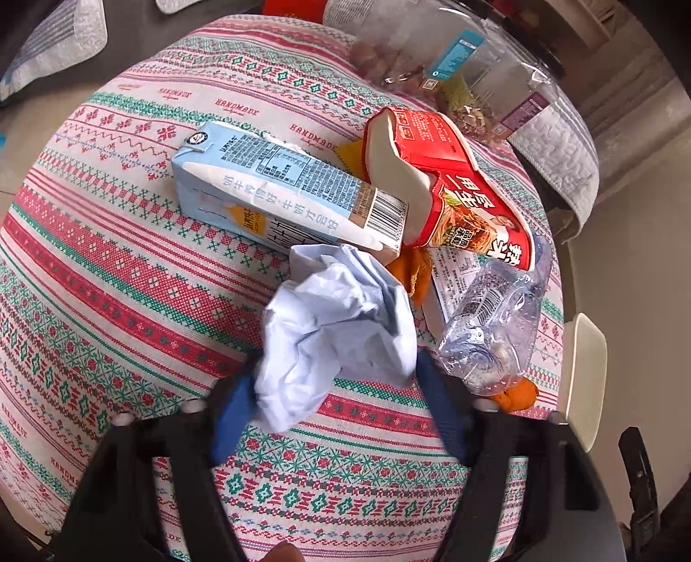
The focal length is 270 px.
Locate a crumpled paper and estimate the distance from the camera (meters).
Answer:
[333, 320], 0.105 meters

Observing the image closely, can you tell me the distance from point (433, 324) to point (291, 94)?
22.0cm

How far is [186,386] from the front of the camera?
122 mm

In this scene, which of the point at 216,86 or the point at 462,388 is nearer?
the point at 462,388

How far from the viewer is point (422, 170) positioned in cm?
13.2

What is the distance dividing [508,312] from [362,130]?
18.1cm

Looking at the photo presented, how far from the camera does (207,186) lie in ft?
0.347

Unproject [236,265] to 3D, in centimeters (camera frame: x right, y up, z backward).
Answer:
(-6.1, 1.2, -14.7)

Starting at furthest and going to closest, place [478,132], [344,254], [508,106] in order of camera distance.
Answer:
[478,132], [508,106], [344,254]

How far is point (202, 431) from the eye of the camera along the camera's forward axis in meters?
0.063

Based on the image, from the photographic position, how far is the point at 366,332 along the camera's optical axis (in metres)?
0.104

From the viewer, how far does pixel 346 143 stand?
0.193m

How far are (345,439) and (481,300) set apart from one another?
0.376 ft

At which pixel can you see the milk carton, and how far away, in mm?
(277, 190), 108 mm

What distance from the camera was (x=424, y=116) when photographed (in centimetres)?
16.2

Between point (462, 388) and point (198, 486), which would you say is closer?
point (198, 486)

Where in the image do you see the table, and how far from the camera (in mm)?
(130, 268), 123 mm

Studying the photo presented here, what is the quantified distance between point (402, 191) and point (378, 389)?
118 millimetres

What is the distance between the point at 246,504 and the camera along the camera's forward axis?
4.44 inches

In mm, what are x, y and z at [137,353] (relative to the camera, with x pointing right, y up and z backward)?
(-115, -38, -115)
